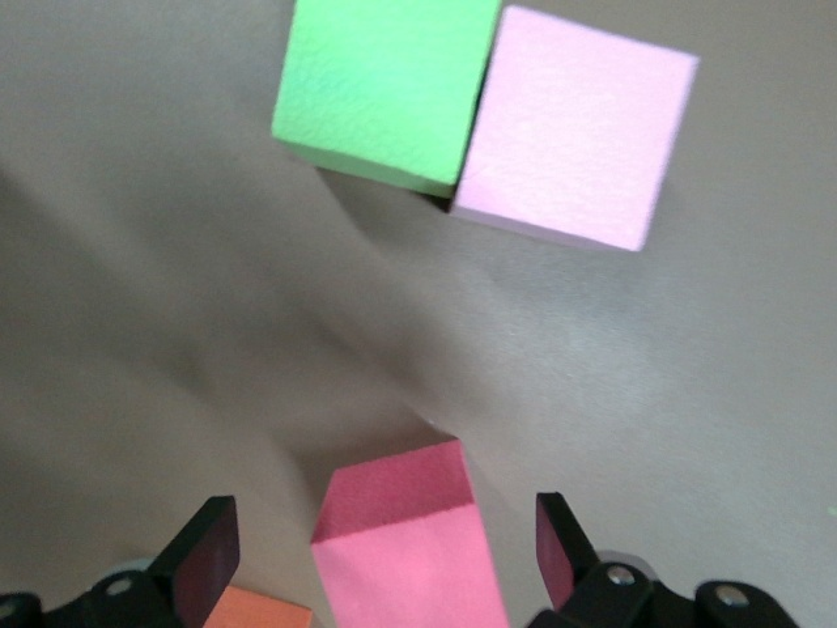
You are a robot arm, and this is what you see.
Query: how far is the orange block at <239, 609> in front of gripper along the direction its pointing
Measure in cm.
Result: 5.5
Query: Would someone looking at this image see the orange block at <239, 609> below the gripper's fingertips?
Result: yes
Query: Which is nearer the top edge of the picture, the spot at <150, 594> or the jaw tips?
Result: the jaw tips
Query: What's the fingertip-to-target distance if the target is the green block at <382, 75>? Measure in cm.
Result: 13.3
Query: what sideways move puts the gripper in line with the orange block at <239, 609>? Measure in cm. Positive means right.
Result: -7.1
